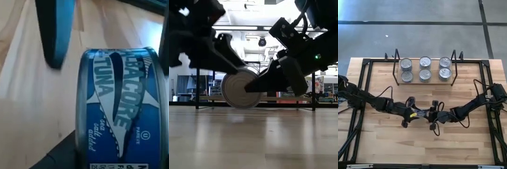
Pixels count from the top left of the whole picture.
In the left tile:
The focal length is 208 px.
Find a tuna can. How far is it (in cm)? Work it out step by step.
Location: (122, 155)
Edge pixels: (75, 129), (168, 129)
Apparent size = 168 - 75 = 93 px
Physical size ≈ 3.4 cm
Distance from the camera = focal length · physical size / apparent size = 208 · 3.4 / 93 = 7.6 cm
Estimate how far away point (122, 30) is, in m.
0.349
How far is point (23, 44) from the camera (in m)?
0.230
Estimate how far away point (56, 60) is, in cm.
9.4
